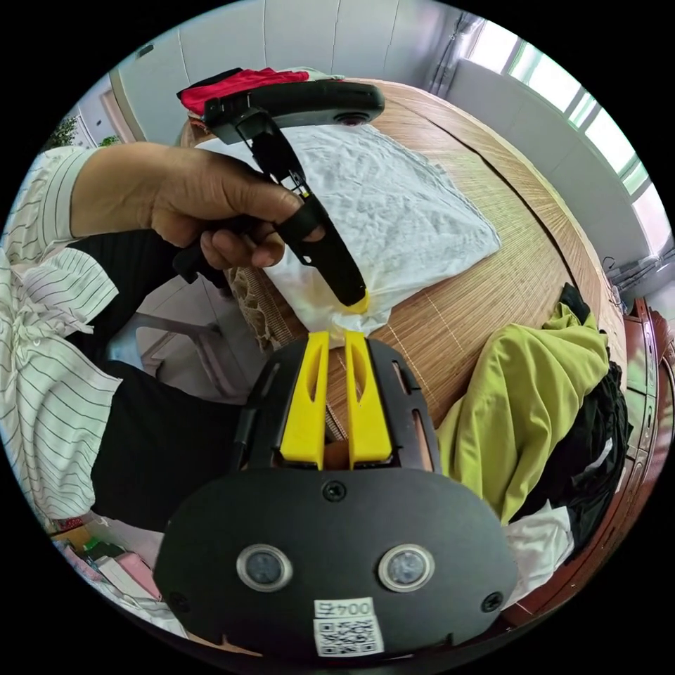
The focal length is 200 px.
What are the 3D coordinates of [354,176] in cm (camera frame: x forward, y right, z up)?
(24.5, 2.4, 26.1)

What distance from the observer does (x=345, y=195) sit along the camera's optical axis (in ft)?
0.772

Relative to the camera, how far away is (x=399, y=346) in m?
0.215

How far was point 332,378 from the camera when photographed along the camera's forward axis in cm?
20.4

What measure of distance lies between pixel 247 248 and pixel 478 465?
27.0 cm

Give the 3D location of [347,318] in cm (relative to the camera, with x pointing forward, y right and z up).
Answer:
(20.1, 0.9, 2.4)

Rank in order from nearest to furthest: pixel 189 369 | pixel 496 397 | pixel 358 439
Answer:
pixel 358 439, pixel 496 397, pixel 189 369

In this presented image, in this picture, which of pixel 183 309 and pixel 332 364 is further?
pixel 183 309

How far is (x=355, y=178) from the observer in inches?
9.62

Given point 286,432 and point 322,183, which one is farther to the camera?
point 322,183

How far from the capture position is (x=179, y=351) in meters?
0.658

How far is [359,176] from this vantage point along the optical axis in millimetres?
246

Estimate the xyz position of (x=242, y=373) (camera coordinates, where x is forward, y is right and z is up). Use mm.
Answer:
(697, -371, -120)

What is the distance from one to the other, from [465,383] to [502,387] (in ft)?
0.182

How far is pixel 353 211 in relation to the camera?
23.0cm

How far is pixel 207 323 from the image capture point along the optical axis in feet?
2.319

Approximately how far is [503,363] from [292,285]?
0.819ft

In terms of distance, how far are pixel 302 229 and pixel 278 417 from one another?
0.105 meters

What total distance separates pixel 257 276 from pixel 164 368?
0.786 metres

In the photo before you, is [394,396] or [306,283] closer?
[394,396]

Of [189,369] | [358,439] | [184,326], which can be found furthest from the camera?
[189,369]

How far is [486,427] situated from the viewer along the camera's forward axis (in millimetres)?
158

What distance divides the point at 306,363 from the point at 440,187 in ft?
1.312
